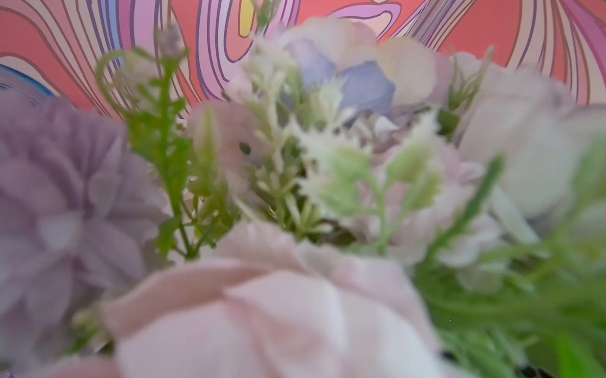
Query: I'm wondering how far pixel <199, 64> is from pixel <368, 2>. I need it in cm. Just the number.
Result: 36.9
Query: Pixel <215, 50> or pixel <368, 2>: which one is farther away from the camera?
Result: pixel <368, 2>
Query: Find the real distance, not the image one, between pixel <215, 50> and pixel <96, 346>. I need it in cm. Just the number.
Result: 45.4
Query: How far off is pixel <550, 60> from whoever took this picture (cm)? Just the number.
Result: 54.6
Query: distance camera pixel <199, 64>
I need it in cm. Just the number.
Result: 43.0
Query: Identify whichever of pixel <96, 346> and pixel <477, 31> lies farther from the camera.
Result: pixel <477, 31>
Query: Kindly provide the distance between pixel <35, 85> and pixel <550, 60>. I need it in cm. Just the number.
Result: 85.1
